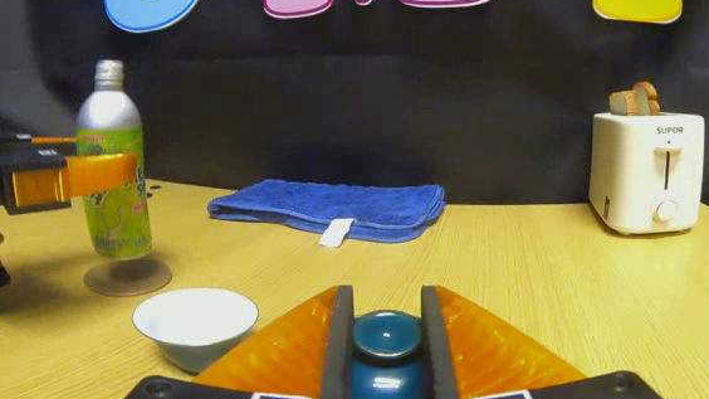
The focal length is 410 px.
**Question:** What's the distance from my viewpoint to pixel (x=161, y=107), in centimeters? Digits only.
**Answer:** 76.9

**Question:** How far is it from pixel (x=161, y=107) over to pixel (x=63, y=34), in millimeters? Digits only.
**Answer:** 434

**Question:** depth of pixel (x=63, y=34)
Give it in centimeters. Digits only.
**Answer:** 77.3

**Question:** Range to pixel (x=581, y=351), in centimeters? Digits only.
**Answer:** 23.7

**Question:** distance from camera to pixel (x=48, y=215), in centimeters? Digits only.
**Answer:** 57.8

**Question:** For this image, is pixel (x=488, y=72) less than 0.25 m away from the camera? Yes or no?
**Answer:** no

